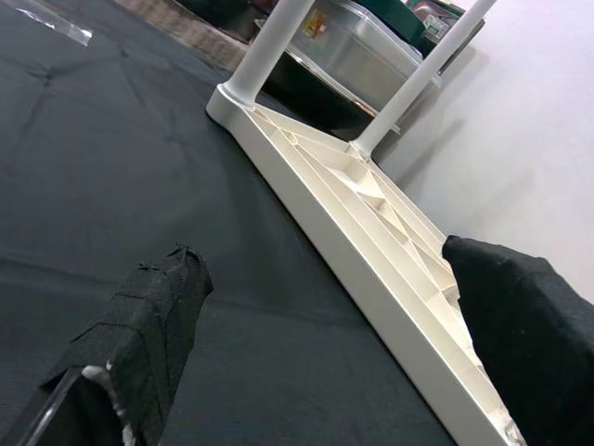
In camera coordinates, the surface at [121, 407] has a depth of 6 cm.
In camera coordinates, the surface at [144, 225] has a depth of 26 cm.
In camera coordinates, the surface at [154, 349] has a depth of 7 cm.
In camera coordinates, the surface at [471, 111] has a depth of 82 cm.
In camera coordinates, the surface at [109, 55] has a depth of 44 cm.
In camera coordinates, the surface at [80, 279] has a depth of 20 cm.
